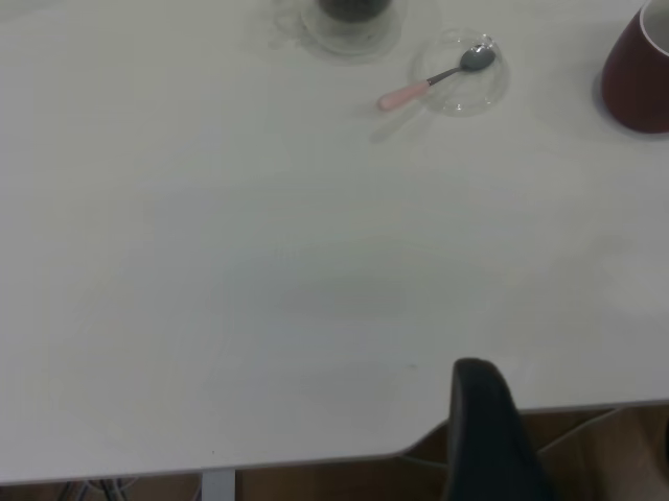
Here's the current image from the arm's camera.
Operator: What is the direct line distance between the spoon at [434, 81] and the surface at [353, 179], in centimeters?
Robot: about 12.5 centimeters
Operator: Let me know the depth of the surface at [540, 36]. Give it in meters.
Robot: about 0.605 meters
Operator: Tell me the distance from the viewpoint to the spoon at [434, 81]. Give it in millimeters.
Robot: about 583 millimeters
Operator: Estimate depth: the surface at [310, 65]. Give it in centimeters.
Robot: about 59.8 centimeters
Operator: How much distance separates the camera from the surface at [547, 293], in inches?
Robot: about 19.5 inches
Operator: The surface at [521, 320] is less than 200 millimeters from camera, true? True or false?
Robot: false
